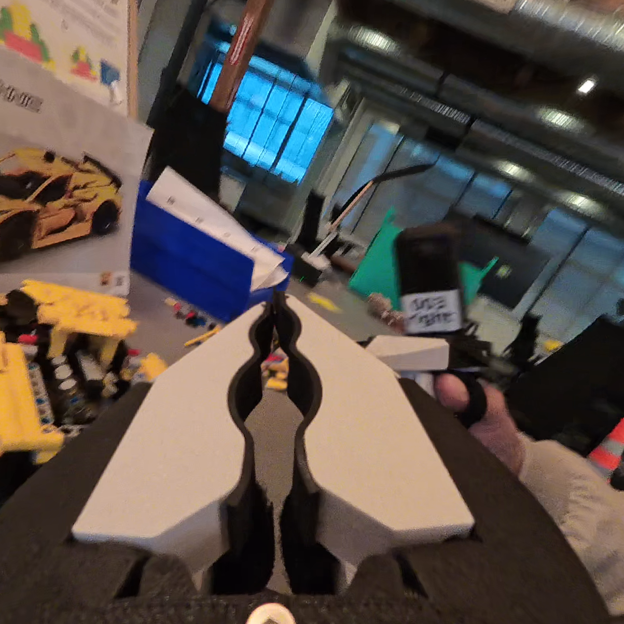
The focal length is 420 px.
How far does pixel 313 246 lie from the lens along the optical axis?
11.152 feet

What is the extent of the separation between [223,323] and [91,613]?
53.7cm

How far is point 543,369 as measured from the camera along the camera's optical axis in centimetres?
145.5

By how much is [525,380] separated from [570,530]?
1.268m

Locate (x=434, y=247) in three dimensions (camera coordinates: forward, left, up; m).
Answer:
(0.305, -0.084, 0.043)

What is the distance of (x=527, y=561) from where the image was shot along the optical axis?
0.061 meters

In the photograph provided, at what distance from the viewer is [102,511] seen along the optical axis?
0.062 metres

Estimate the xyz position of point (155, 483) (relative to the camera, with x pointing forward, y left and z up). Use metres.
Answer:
(0.068, 0.027, -0.030)

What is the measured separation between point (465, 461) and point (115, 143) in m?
0.461

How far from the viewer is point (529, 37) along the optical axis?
3.323 metres

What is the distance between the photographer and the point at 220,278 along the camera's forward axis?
1.828 ft

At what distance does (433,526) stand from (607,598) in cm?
37.2

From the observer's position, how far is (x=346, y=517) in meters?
0.066

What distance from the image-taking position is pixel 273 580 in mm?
229

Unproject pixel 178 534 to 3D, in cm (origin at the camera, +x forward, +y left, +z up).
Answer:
(6.0, 2.1, -3.5)

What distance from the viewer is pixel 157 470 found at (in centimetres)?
7.0

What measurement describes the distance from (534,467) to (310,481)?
1.034ft
